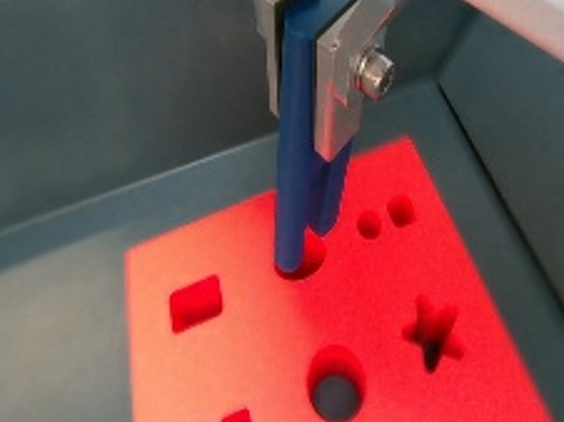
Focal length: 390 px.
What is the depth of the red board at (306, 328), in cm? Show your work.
Actual size ≈ 24.0 cm
Edge pixels: (131, 328), (505, 328)
Size in pixels = 505 − 131 = 374 px
Distance from the camera = focal length × actual size / size in pixels = 390 × 24.0 / 374 = 25.0 cm
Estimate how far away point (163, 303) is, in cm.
26.5
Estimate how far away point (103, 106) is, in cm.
33.1
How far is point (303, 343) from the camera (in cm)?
24.6
